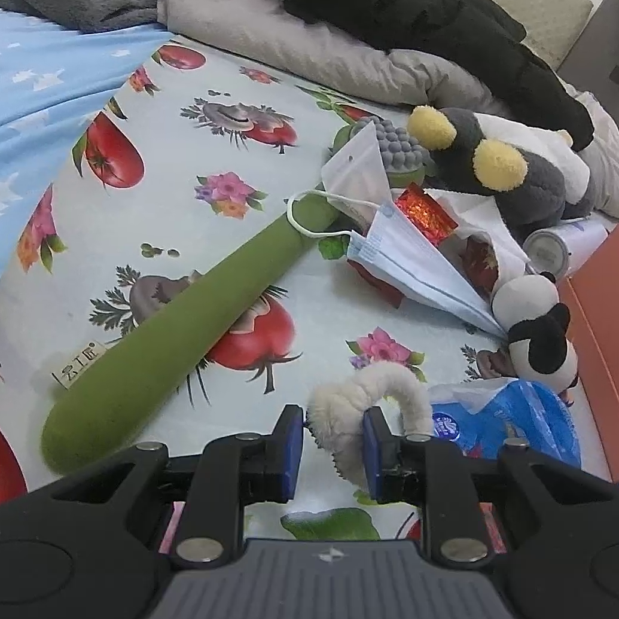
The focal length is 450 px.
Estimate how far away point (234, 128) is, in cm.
41.6
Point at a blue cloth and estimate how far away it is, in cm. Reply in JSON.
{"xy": [27, 100], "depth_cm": 31.5}
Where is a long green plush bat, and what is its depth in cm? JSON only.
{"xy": [119, 392], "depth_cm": 18.5}
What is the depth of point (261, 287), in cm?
27.9
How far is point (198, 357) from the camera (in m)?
0.23
